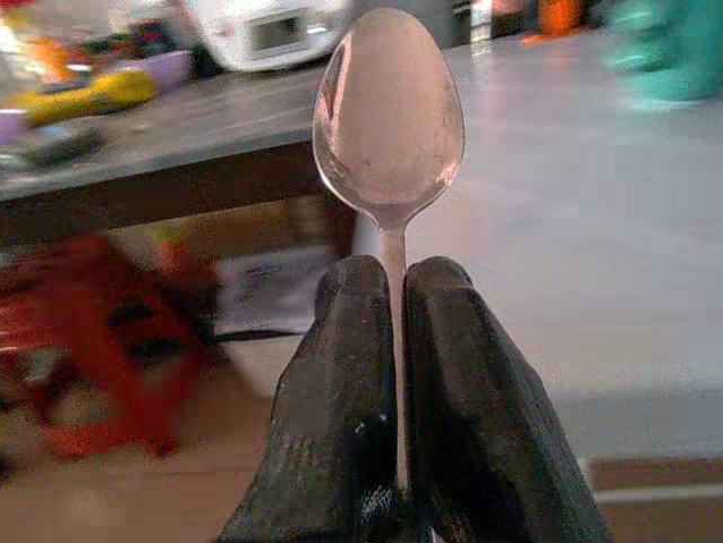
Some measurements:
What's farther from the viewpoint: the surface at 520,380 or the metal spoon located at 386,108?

The metal spoon located at 386,108 lies farther out.

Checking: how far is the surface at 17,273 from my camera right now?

The depth is 99.8 cm.

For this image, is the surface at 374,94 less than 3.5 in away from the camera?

no

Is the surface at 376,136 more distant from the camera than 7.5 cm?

yes

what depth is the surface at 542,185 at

Roughly 29.7 cm from the viewpoint.

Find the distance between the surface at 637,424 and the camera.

Around 15.7 cm.

